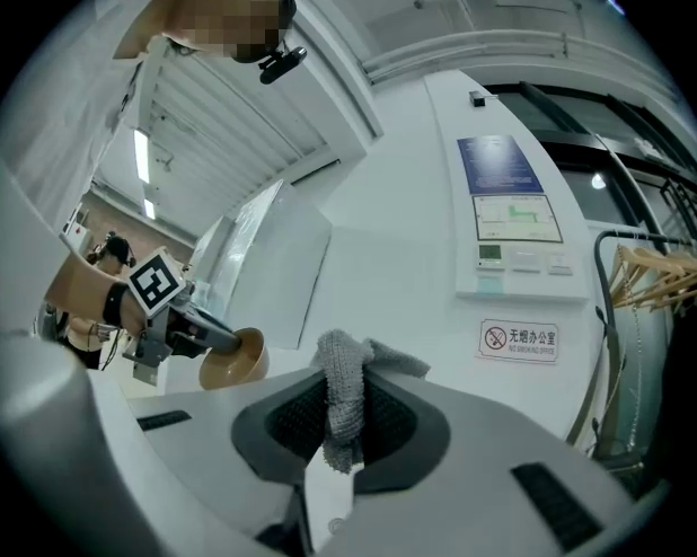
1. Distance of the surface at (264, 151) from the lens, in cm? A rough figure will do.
Estimated at 150 centimeters.
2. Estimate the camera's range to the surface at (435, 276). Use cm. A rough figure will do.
About 55 centimeters from the camera.
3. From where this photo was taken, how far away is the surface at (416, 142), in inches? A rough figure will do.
Approximately 36 inches.
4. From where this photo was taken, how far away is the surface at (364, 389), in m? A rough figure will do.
It's about 0.08 meters away.
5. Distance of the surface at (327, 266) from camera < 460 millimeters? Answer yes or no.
no
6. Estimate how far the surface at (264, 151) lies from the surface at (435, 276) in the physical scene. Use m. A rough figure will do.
Around 2.09 meters, point to point.
